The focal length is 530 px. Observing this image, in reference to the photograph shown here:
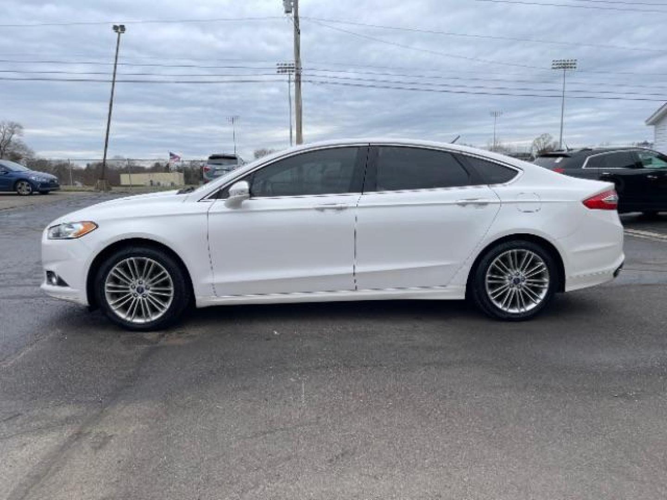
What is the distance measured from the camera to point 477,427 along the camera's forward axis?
2979 mm

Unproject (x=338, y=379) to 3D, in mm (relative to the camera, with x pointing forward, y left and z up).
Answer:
(3611, -36, -883)

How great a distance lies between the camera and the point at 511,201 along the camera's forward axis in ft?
15.5

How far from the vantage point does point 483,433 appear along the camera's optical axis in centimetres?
292

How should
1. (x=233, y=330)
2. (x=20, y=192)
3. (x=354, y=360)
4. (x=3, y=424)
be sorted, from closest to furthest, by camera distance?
(x=3, y=424), (x=354, y=360), (x=233, y=330), (x=20, y=192)

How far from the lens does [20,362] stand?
3.96 metres

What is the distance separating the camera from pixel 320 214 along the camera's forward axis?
4.58 metres

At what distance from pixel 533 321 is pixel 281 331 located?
7.49 ft

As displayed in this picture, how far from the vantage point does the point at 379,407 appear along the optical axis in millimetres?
3213

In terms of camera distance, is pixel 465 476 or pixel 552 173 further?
pixel 552 173

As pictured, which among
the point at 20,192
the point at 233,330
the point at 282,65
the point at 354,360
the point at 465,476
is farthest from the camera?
the point at 282,65

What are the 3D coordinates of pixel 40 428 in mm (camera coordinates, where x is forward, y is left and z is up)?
(3025, 1666, -1014)

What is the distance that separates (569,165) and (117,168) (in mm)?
30362

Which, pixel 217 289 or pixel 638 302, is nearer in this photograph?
pixel 217 289

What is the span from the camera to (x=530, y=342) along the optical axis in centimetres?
430

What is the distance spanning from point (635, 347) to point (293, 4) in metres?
28.9

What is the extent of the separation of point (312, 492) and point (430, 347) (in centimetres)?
200

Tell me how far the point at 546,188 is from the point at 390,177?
1425 mm

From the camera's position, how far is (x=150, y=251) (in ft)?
14.9

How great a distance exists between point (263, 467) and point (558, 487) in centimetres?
140

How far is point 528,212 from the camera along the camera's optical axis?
4.71m

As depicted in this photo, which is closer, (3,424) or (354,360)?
(3,424)

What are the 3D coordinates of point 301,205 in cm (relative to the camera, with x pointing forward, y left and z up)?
(459, 28, 38)
